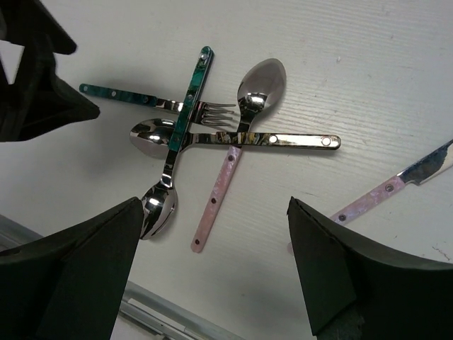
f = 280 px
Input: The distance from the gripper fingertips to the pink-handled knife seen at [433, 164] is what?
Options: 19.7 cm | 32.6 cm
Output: 19.7 cm
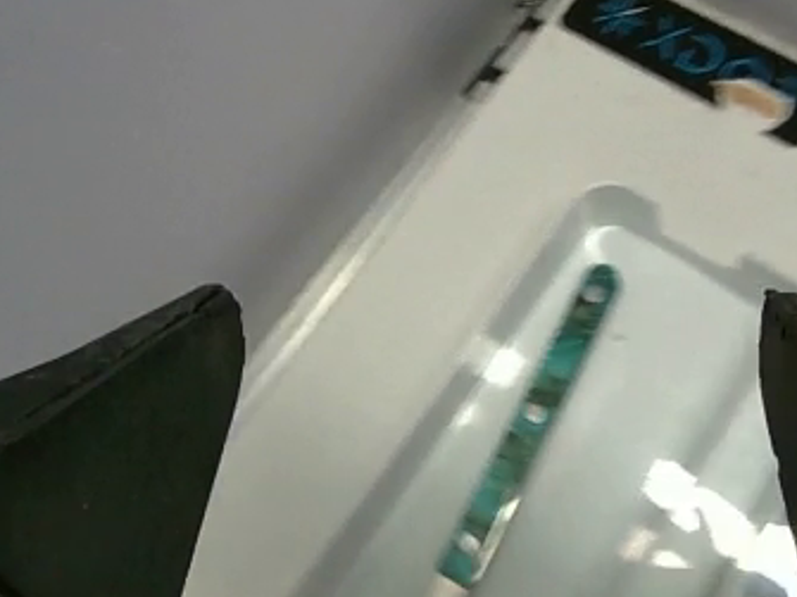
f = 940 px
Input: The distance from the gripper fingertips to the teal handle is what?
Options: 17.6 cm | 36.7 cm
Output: 17.6 cm
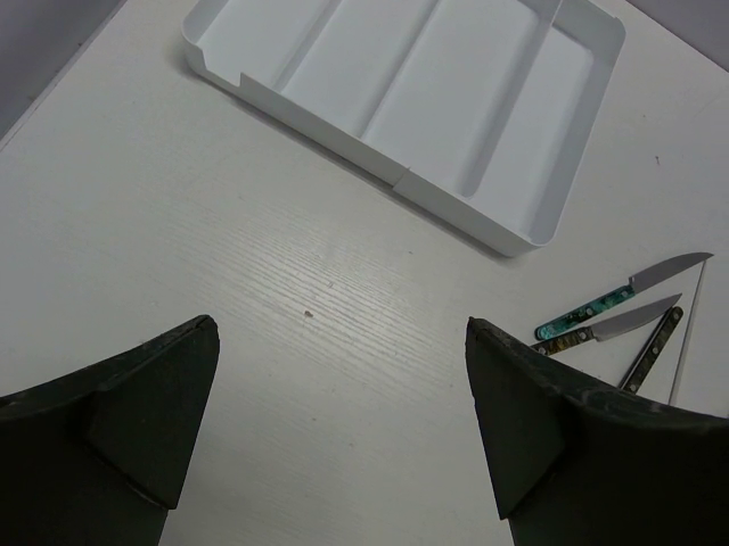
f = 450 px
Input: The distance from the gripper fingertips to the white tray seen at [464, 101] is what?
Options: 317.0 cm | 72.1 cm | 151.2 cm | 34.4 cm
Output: 34.4 cm
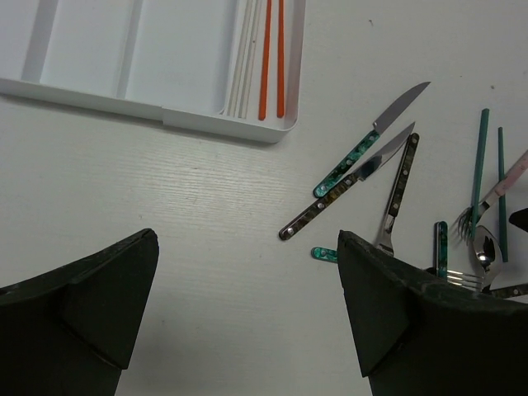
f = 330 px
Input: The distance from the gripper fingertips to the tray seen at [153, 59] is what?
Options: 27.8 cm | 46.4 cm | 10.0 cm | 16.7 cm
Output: 27.8 cm
